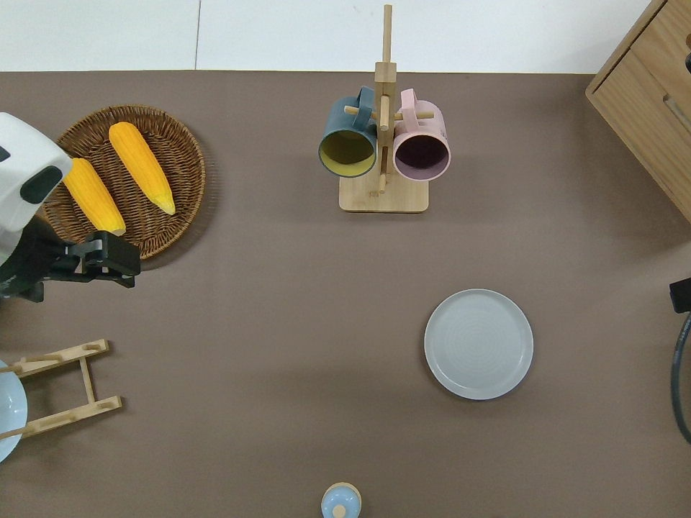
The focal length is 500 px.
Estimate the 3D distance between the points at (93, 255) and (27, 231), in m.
0.069
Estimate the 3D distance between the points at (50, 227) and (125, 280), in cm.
10.8
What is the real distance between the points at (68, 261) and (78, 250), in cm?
1.2
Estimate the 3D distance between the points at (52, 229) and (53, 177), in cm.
6.9
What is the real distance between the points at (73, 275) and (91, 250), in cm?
3.6
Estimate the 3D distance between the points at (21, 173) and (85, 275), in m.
0.136
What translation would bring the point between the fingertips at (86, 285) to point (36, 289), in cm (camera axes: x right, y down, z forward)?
-4.0, 0.3, -1.6
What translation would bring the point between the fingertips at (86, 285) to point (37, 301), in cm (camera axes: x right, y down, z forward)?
-3.9, 1.5, -1.6
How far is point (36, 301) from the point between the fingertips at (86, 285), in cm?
4.5
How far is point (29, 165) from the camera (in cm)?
34.7
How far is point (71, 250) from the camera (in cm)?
43.1
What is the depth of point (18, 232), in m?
0.354
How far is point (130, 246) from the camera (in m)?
0.474
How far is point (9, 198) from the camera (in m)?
0.336
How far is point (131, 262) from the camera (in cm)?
47.7
